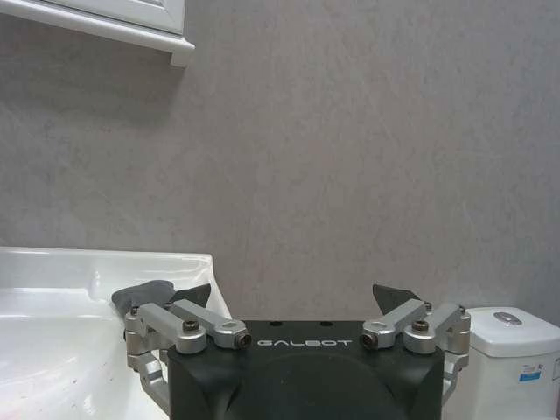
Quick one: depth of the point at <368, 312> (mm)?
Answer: 906 mm
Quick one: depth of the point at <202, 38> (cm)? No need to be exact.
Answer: 65 cm
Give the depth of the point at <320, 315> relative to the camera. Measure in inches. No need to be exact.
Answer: 34 in
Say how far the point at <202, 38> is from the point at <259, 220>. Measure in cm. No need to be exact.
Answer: 38 cm
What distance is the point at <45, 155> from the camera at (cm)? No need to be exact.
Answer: 59 cm
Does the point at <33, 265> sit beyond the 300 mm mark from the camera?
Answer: yes
